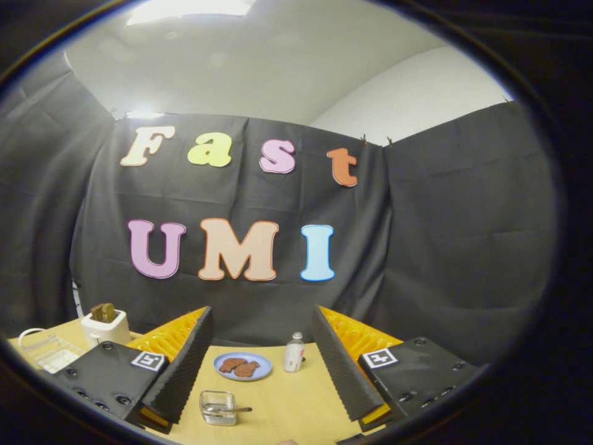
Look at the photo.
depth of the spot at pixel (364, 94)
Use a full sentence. The spot at pixel (364, 94) is at a depth of 58.1 in.
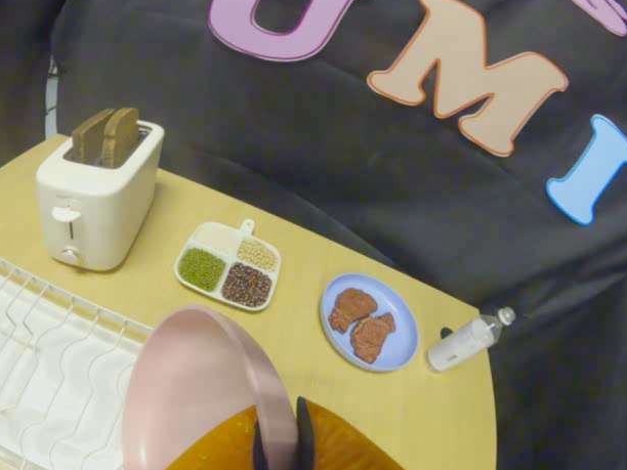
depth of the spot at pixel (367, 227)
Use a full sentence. The spot at pixel (367, 227) is at a depth of 31.8 in.
